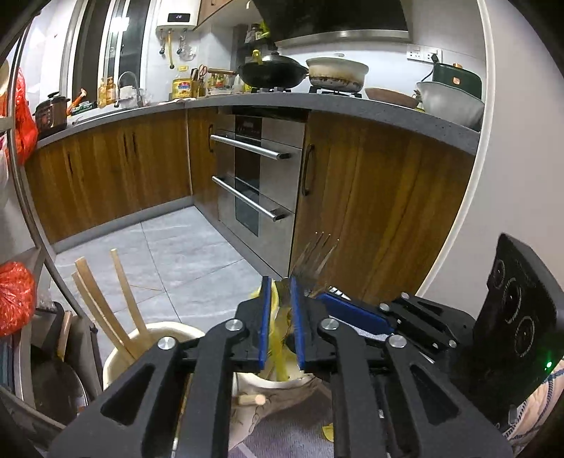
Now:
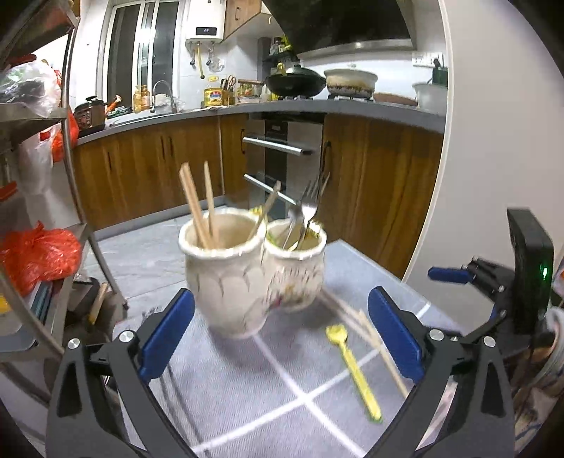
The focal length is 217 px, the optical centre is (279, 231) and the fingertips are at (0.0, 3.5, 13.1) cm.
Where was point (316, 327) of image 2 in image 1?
[312, 425]
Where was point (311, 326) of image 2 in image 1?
[306, 423]
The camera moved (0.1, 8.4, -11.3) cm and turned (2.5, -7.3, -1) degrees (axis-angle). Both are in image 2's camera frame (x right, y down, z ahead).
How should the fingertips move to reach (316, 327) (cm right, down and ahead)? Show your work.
In image 1: (312, 425)
Lens distortion: too large to triangulate
Depth ~ 25.4 cm
Right of the camera ~ 4.8 cm
Down from the camera ~ 12.1 cm
From the fingertips = (right, down, depth) - fingertips = (4.8, 12.1, 25.4) - (0.0, 3.5, 13.1) = (4.8, 8.6, 12.3) cm
Between the fingers? no
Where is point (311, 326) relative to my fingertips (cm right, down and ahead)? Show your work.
In image 1: (306, 423)
Lens distortion: too large to triangulate
Depth ~ 25.6 cm
Right of the camera ~ 4.1 cm
Down from the camera ~ 12.0 cm
From the fingertips = (right, down, depth) - fingertips = (4.1, 12.0, 25.6) - (0.0, 3.5, 13.1) = (4.1, 8.5, 12.5) cm
Between the fingers? no
